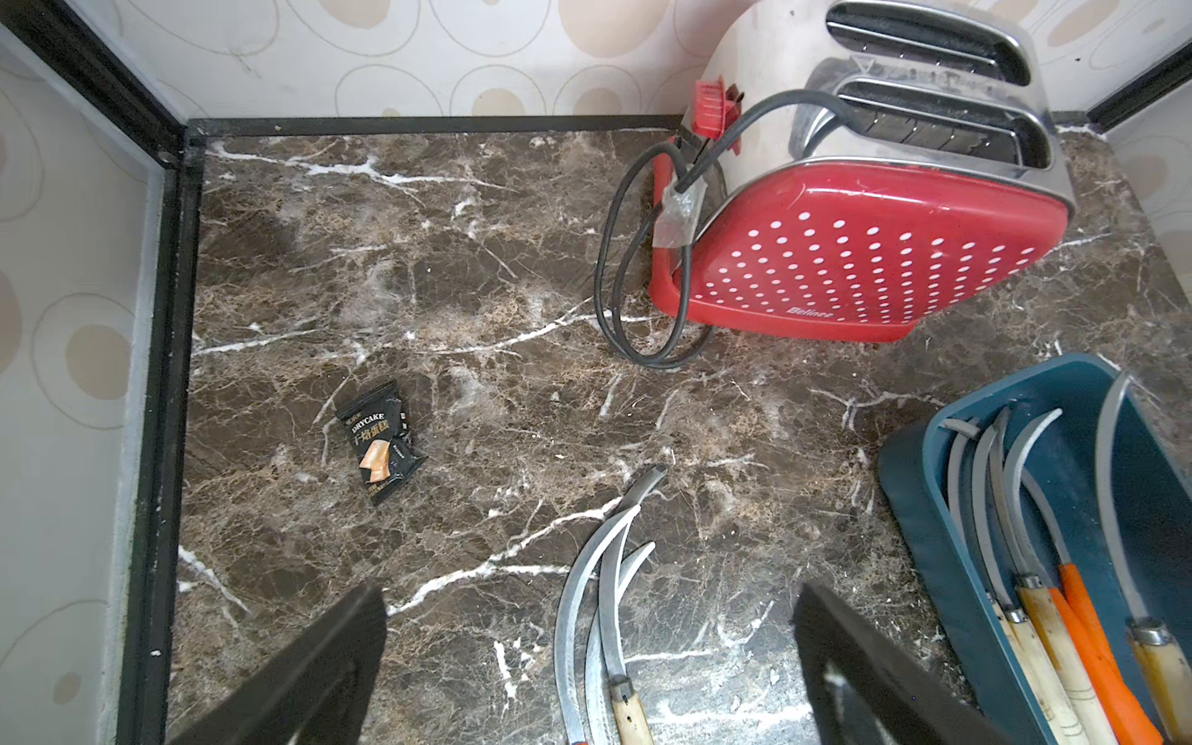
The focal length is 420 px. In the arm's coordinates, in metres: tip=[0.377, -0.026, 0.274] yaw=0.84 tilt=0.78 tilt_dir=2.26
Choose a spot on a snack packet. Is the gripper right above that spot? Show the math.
Snack packet: pixel (380, 449)
Going straight down, the gripper lands at: (546, 535)
Offset right in the image ≈ -0.131 m
Offset up in the image ≈ 0.062 m
Image right, in the arm's axes = (cos(yaw), sin(yaw)) = (cos(0.84), sin(0.84)) = (0.667, 0.745)
Image up, in the arm's axes = (-sin(yaw), cos(yaw)) = (-0.745, 0.667)
Move = offset right * image right + offset up * image up = -0.131 * (0.667, 0.745) + 0.062 * (-0.745, 0.667) = (-0.134, -0.056) m
New position = tip + move = (0.377, -0.026) + (-0.134, -0.056) = (0.243, -0.082) m
Distance to move = sqrt((-0.134)^2 + (-0.056)^2) = 0.145 m
Lined up (within 0.02 m)? 0.145 >= 0.02, so no
